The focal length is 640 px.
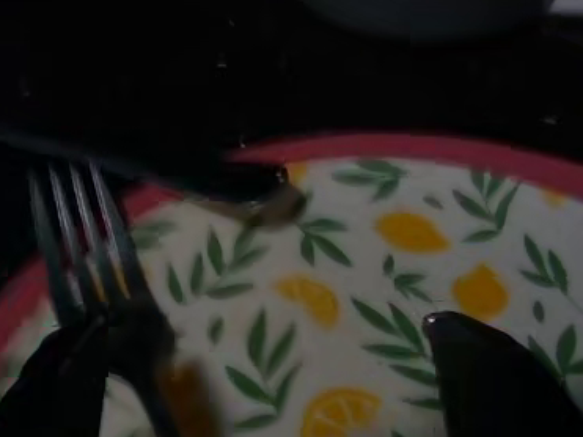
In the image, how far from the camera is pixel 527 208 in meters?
0.175

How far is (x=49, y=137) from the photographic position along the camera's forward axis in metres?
0.210

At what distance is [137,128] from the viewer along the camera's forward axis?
8.55 inches

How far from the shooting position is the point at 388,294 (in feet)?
0.517

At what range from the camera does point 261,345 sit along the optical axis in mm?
146

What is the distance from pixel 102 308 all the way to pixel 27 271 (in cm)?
2.4

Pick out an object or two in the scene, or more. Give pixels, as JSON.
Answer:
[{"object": "fork", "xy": [118, 332]}]

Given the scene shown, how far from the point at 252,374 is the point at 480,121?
0.130 m

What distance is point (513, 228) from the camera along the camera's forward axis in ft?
0.563

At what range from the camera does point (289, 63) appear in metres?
0.247

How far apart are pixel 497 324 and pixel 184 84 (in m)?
0.141

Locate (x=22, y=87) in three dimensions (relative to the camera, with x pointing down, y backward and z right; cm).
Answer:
(-4.9, -23.2, -10.0)

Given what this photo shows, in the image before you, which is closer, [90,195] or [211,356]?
[211,356]

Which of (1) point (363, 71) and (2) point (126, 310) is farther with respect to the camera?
(1) point (363, 71)

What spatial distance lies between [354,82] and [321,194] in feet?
0.252

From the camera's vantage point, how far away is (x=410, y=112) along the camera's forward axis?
8.96 inches

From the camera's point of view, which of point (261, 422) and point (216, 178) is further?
point (216, 178)

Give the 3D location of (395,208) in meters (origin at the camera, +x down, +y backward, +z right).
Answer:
(-0.002, -0.175, 0.027)
